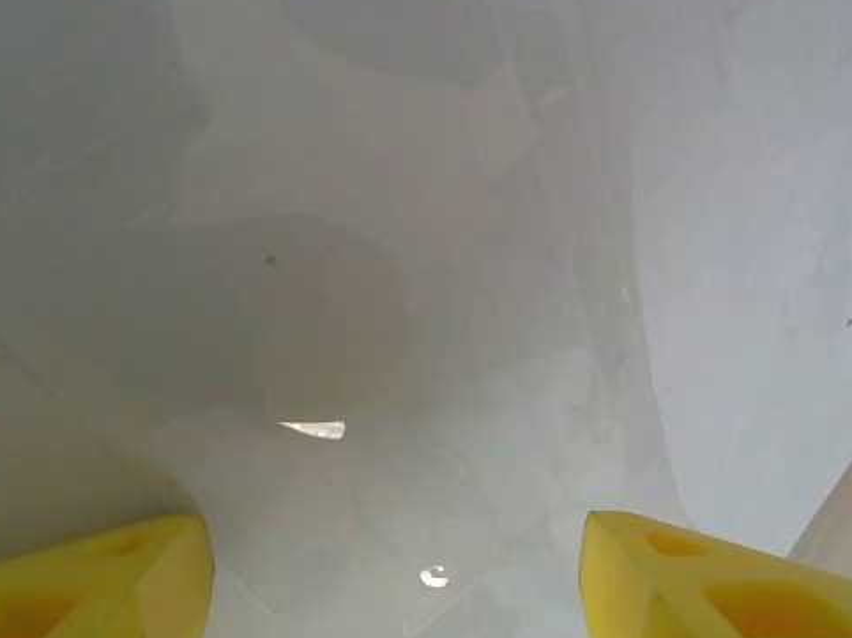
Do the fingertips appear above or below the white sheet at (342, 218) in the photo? below
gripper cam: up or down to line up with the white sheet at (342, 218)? up
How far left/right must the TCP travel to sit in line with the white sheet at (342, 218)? 0.7 centimeters to the left
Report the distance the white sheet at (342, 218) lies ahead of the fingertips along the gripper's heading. about 1.5 centimeters
